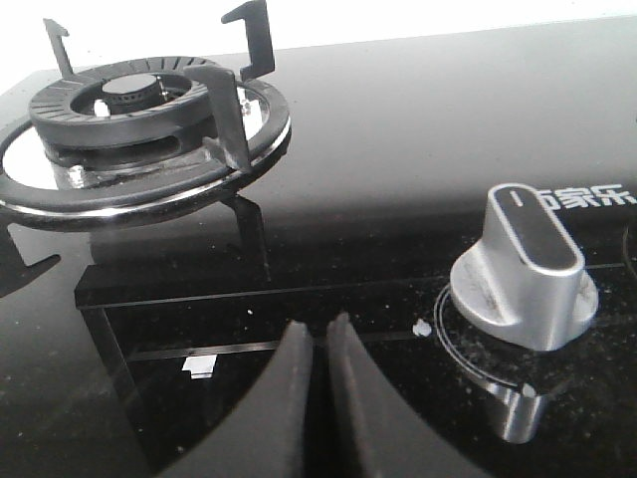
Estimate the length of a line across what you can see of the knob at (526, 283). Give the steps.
Real size: about 3.7 cm
Edge pixels: (500, 338), (557, 219)
Size in the image = sqrt((557 - 500)^2 + (338 - 219)^2) = 132 px
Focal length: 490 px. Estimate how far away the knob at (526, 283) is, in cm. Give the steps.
Depth = focal length * real size / size in the image = 490 * 3.7 / 132 = 13.7 cm
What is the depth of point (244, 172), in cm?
26.3
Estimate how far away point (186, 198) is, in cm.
25.5
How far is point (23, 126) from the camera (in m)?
0.34
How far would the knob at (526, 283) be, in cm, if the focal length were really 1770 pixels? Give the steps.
Depth = focal length * real size / size in the image = 1770 * 3.7 / 132 = 49.6 cm
